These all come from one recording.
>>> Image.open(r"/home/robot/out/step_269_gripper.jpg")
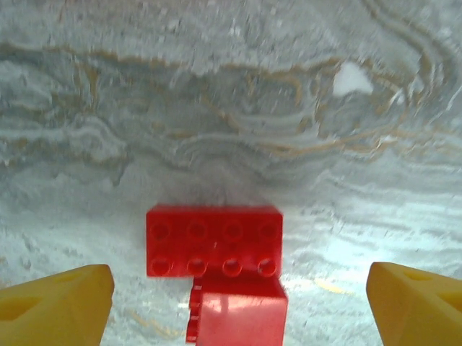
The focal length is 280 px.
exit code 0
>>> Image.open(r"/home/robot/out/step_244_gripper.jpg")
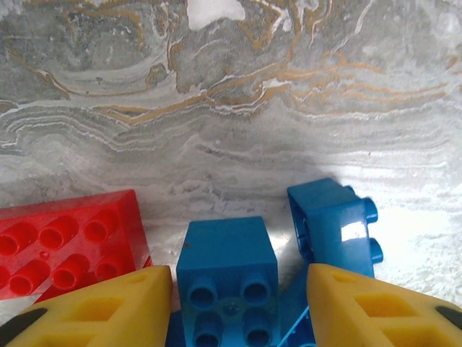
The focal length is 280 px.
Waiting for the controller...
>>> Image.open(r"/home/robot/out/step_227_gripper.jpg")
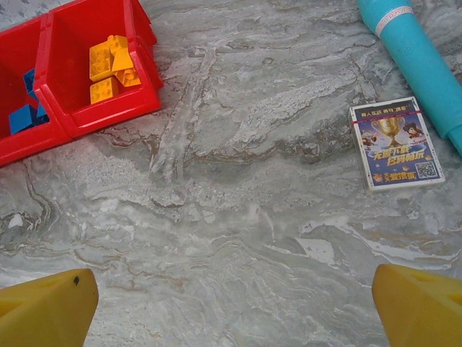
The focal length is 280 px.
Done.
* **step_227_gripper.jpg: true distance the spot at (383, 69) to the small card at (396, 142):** 104 mm.
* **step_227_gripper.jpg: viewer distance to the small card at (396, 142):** 256 mm.
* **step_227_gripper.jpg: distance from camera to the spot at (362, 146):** 262 mm.
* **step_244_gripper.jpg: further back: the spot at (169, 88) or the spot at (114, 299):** The spot at (169, 88).
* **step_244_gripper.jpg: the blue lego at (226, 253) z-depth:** 97 mm.
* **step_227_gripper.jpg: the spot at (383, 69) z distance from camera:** 309 mm.
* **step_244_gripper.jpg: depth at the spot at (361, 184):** 122 mm.
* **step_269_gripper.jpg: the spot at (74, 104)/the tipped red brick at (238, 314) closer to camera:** The tipped red brick at (238, 314).
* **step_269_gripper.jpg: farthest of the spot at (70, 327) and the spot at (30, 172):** The spot at (30, 172).
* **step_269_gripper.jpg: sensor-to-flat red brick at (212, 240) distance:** 129 mm.
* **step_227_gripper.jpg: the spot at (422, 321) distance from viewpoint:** 70 mm.
